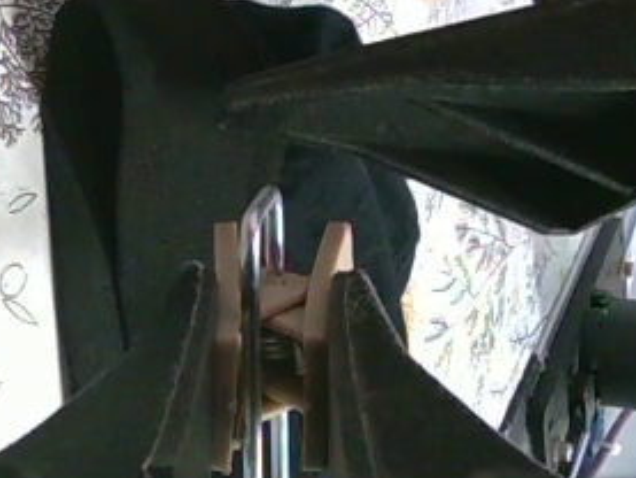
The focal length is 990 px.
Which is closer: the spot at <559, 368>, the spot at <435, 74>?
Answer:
the spot at <435, 74>
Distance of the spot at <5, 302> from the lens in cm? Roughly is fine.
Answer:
19cm
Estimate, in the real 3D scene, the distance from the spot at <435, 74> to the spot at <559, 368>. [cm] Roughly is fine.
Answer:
40cm
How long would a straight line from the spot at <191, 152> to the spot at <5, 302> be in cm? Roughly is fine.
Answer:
5cm
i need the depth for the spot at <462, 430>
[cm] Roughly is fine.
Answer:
9cm
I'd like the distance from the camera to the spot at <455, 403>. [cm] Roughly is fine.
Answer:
9cm
